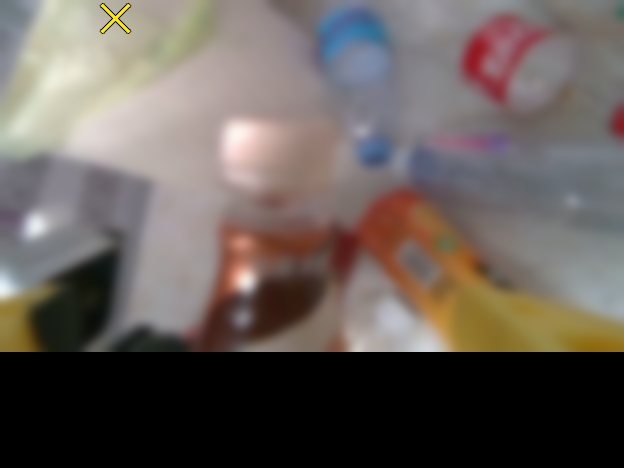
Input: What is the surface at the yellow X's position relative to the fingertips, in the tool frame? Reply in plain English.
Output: 10.7 cm left, 0.8 cm up and 26.4 cm forward to reach the surface at the yellow X.
